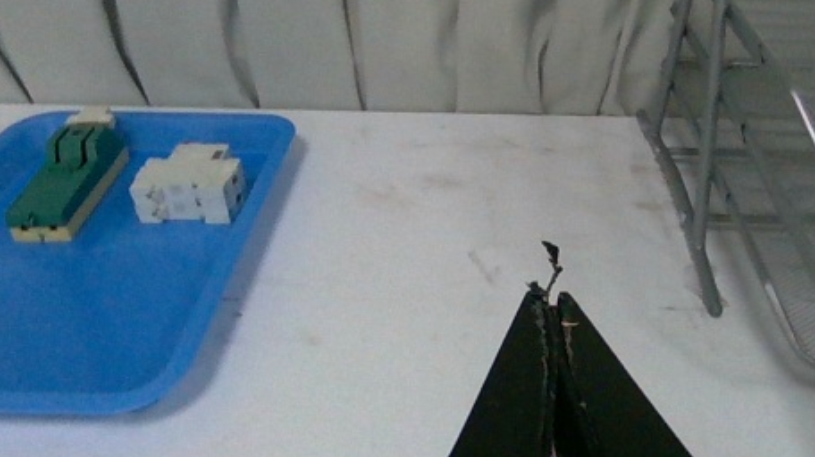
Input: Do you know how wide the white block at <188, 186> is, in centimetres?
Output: 9.0cm.
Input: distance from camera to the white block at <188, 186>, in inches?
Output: 22.9in.
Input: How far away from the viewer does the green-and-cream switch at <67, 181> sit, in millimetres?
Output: 599mm.
